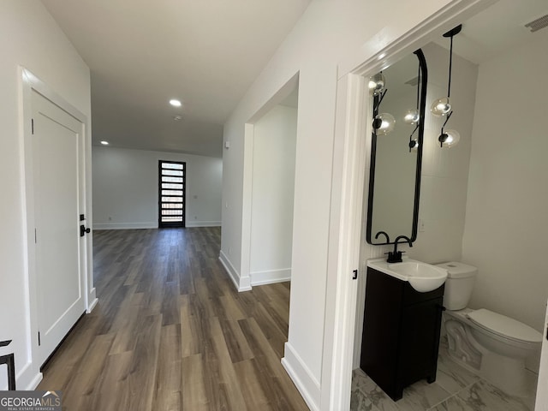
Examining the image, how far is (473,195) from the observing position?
217 centimetres

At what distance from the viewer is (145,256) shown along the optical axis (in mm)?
4535

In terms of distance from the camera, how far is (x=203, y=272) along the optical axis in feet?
12.3

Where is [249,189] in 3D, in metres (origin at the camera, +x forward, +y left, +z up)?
(3.08, 0.34, 0.22)

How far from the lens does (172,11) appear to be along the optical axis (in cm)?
159

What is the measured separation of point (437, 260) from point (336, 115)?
1.79 meters

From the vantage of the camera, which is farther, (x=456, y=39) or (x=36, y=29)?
(x=456, y=39)

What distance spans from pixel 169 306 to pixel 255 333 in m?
1.13

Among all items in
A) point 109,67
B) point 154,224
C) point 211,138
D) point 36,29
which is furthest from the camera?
point 154,224

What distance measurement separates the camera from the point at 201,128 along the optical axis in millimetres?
4570

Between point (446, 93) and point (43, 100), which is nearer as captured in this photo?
point (43, 100)

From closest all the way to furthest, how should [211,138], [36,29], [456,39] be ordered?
[36,29] → [456,39] → [211,138]

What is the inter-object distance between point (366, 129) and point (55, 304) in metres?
2.70

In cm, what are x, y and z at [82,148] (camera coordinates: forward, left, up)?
(228, 196, 58)

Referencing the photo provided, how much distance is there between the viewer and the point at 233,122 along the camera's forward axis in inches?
140

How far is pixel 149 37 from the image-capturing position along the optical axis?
1.87 m

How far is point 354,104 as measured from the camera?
1183mm

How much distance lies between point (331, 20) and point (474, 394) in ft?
8.87

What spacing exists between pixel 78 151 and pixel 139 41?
121cm

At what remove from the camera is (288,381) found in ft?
5.40

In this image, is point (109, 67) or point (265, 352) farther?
point (109, 67)

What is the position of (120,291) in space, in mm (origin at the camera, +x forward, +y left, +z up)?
(2959, 2041, -1143)

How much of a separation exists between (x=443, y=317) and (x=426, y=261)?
1.75 ft
